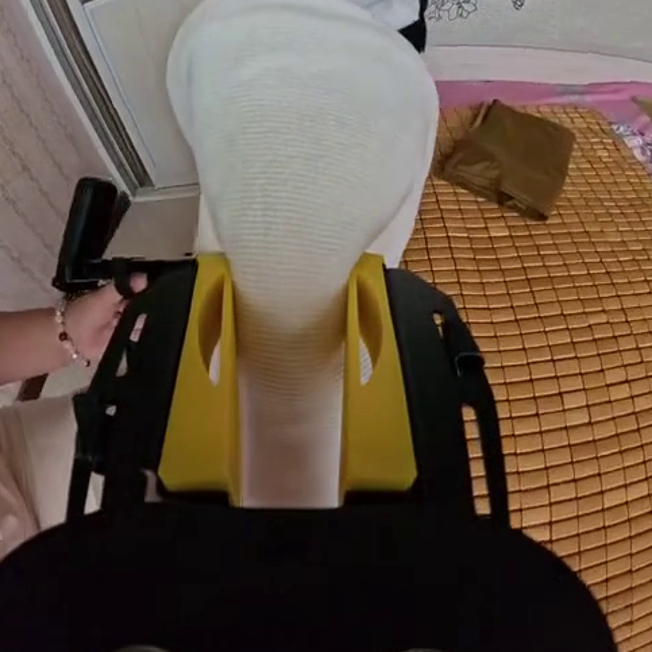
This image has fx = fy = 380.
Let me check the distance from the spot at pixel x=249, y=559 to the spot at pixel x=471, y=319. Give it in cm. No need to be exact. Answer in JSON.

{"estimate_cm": 52}

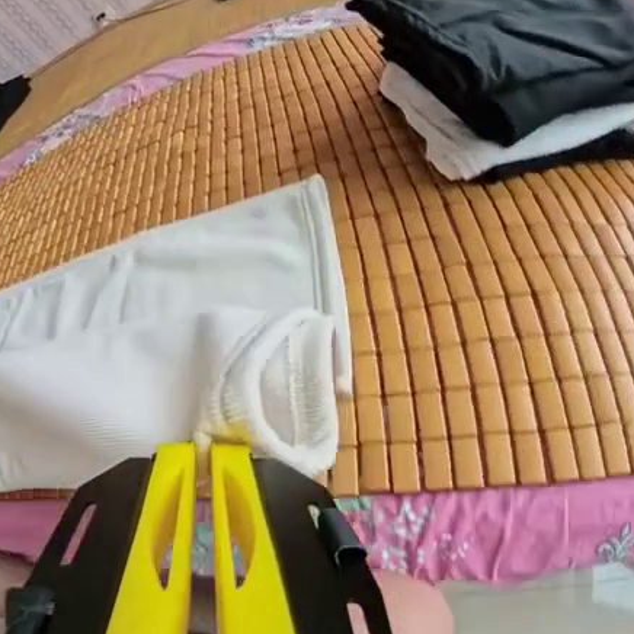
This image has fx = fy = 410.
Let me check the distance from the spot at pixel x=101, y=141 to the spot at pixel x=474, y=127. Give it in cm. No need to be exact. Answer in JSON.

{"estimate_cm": 68}

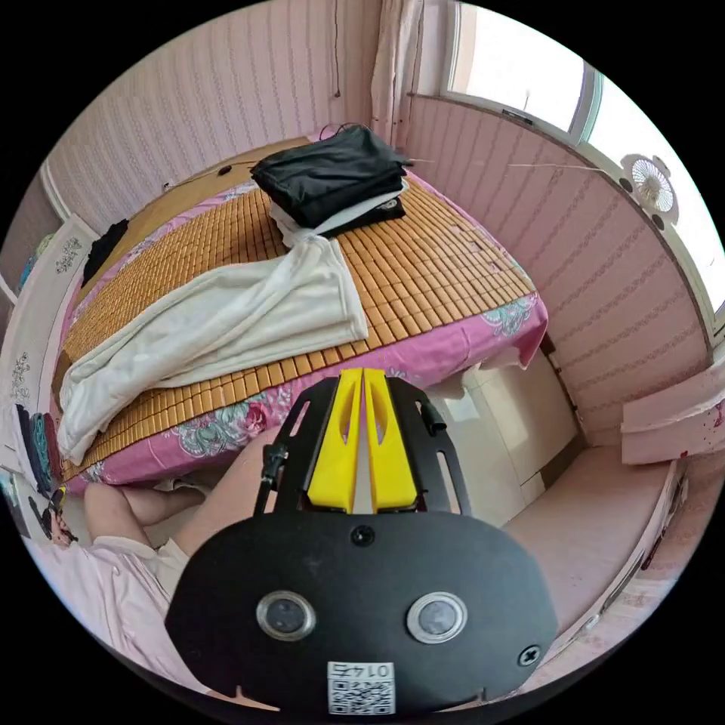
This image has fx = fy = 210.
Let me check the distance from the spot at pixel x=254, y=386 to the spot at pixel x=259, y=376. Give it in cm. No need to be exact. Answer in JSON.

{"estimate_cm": 2}

